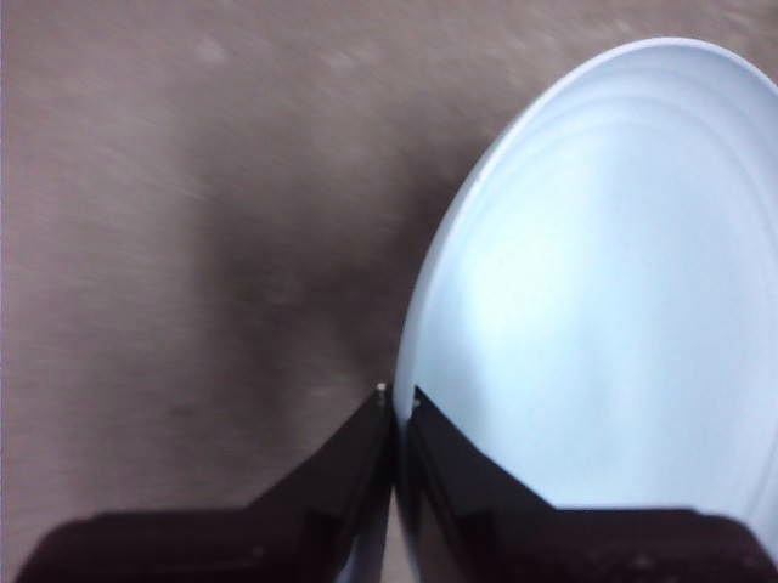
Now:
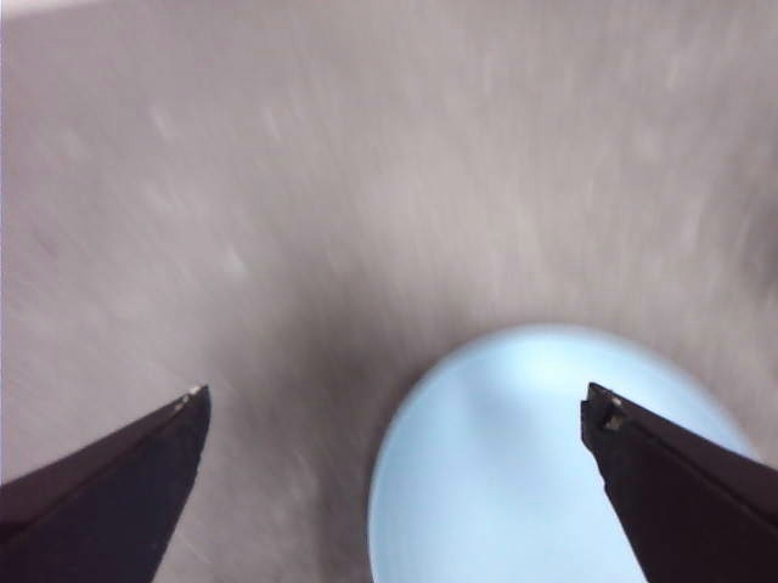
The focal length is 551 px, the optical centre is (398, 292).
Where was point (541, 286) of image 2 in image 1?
hidden
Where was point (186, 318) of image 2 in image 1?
[160, 114]
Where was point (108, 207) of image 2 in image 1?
out of view
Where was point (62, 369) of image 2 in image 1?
[10, 155]
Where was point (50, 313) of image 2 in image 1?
out of view
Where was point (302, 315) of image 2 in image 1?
[296, 124]
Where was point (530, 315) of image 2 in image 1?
hidden
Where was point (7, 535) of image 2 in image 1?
on the gripper
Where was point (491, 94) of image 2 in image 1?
out of view
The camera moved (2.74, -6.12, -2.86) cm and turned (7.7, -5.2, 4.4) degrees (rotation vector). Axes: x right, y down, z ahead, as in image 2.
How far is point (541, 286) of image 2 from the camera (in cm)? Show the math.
In image 1: hidden, so can't triangulate
Depth ≈ 35.6 cm
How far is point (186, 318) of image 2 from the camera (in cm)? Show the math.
In image 1: (160, 114)
Lens distortion: small
Without the rotation = (160, 114) rotated by (-7.7, 5.2, -4.4) degrees = (214, 213)
Parallax in y = 213 − 318 = -105 px
Pixels from centre = 213 − 292 = -79 px
Depth = (focal length × move down − pixels from centre × move ahead) / parallax = (551 × (-6.12) − (-79) × (-2.86)) / (-105) = (-3372.12 − 225.94) / (-105) = -3598.06 / (-105) = 34.3 cm
